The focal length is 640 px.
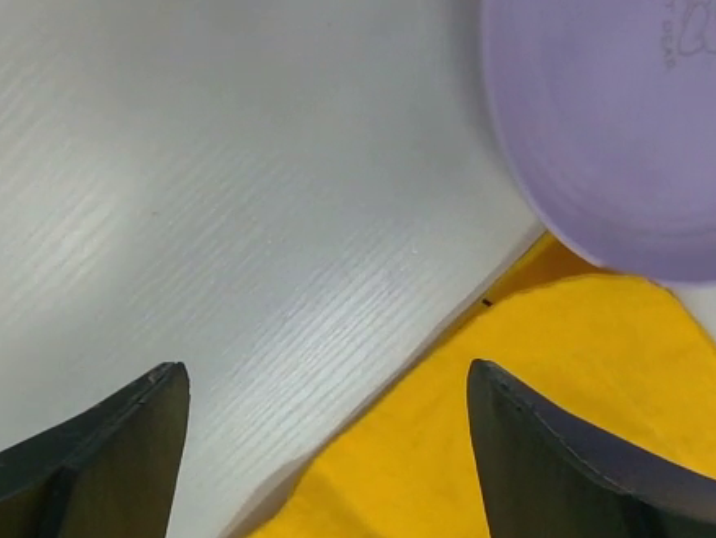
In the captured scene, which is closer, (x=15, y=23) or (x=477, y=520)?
(x=15, y=23)

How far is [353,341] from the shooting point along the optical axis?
251 millimetres

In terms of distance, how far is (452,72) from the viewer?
0.225 m

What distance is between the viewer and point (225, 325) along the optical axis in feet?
0.780

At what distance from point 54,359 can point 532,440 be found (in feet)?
0.617

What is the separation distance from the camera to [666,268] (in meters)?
0.250

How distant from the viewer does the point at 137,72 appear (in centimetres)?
20.3

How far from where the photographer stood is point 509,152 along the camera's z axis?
9.03 inches

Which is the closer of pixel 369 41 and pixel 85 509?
pixel 85 509

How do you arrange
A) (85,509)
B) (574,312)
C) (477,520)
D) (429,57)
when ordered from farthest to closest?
(477,520) → (574,312) → (429,57) → (85,509)

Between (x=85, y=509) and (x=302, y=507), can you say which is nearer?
(x=85, y=509)

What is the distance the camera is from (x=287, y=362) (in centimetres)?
24.8

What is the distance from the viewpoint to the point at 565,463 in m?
0.089

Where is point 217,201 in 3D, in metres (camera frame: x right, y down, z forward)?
(-0.049, -0.024, 0.222)

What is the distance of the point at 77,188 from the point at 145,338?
2.35 inches

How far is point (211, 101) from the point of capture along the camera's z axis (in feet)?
0.692

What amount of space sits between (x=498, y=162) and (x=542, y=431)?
0.155 meters

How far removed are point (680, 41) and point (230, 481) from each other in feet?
0.796

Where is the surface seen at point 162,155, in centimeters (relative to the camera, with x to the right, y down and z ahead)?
(-6.6, -3.8, 21.3)

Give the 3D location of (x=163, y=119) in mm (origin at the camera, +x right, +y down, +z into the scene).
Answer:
(-64, -49, 209)

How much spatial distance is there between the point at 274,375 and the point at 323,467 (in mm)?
49

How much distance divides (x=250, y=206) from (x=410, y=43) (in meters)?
0.078

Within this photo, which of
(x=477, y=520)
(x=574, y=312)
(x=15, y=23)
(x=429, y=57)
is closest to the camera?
(x=15, y=23)
